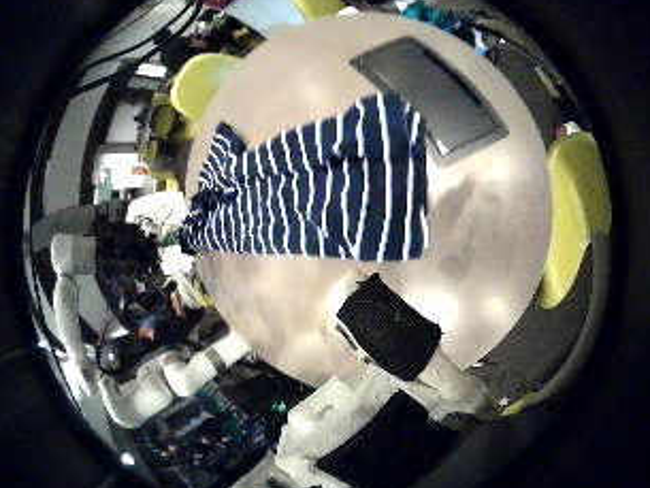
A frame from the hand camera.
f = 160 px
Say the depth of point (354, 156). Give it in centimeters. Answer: 17.5 centimeters
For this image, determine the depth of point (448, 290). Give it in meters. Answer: 0.177 meters
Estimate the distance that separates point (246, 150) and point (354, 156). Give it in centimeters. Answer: 24.7 centimeters
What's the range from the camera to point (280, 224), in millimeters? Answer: 252 millimeters
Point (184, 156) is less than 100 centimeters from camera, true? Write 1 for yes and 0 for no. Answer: 0
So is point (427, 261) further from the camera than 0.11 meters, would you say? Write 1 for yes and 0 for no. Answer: 1
